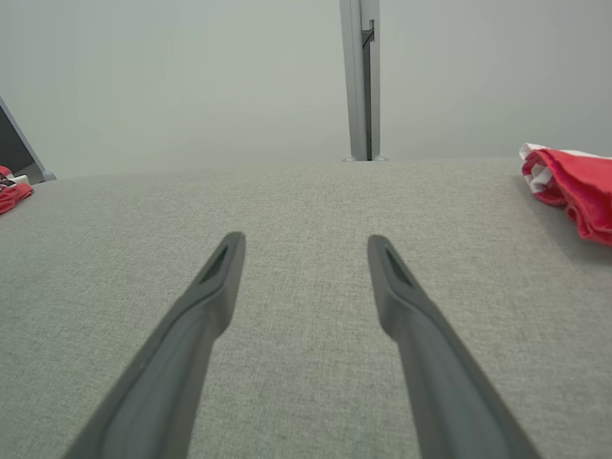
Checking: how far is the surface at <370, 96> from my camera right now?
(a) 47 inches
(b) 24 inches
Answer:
(b) 24 inches
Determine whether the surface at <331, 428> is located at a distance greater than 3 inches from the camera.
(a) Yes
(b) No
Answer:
(a) Yes
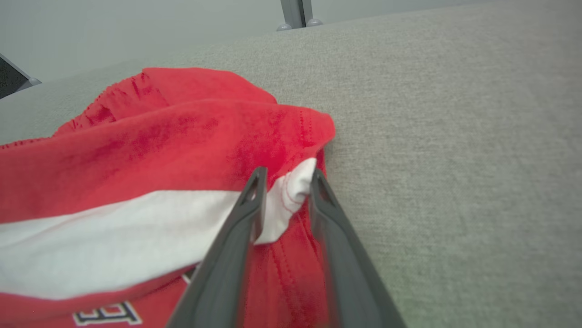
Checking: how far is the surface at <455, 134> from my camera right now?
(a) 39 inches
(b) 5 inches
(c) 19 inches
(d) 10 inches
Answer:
(b) 5 inches
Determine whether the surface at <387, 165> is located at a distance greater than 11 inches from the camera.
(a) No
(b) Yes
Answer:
(a) No
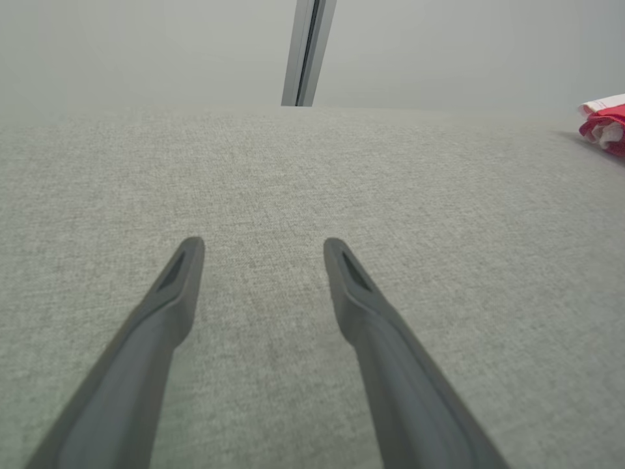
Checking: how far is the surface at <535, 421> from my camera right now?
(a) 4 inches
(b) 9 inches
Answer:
(a) 4 inches
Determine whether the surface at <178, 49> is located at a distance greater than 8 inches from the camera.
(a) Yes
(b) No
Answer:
(a) Yes
